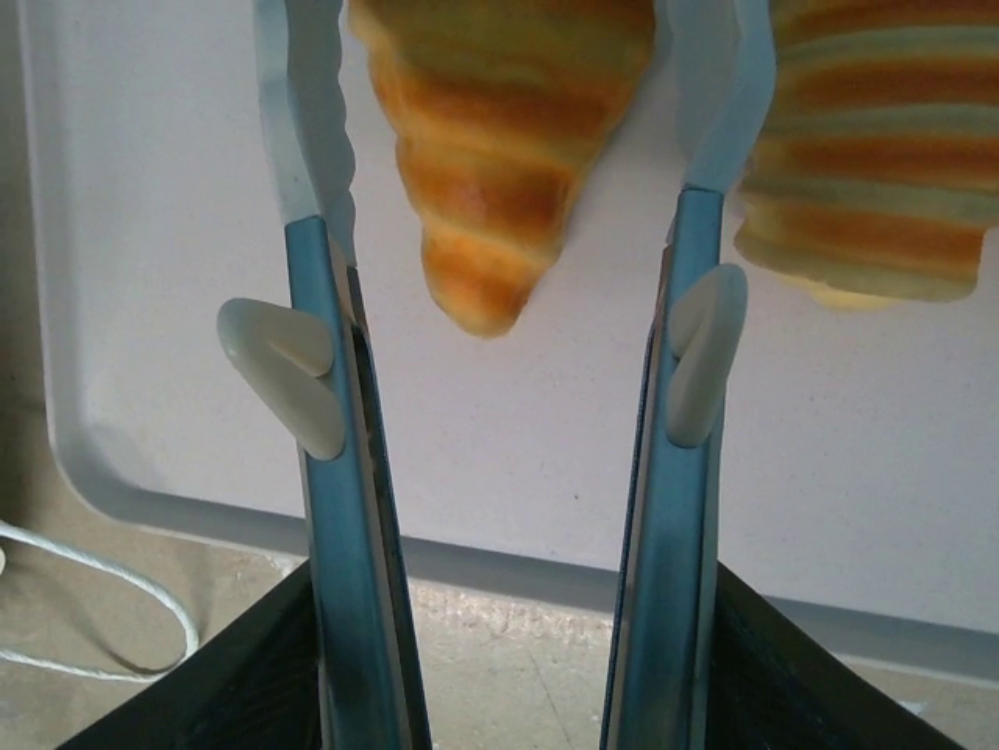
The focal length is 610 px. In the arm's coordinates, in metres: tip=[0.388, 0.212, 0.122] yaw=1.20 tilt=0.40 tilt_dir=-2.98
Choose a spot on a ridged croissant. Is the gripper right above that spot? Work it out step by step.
Ridged croissant: at (504, 94)
Spot straight below the gripper: (582, 424)
Gap right in the picture ≈ -0.012 m
Gap up in the picture ≈ 0.088 m
Picture right, in the arm's axes = (cos(yaw), sin(yaw)) = (cos(1.20), sin(1.20)) = (0.362, 0.932)
Picture up, in the arm's axes = (-sin(yaw), cos(yaw)) = (-0.932, 0.362)
Move = gap right * picture right + gap up * picture up = -0.012 * (0.362, 0.932) + 0.088 * (-0.932, 0.362) = (-0.086, 0.021) m
New position = tip + move = (0.388, 0.212) + (-0.086, 0.021) = (0.302, 0.233) m
Distance to move = sqrt((-0.086)^2 + 0.021^2) = 0.089 m
Lined up (within 0.02 m)? 0.089 >= 0.02, so no
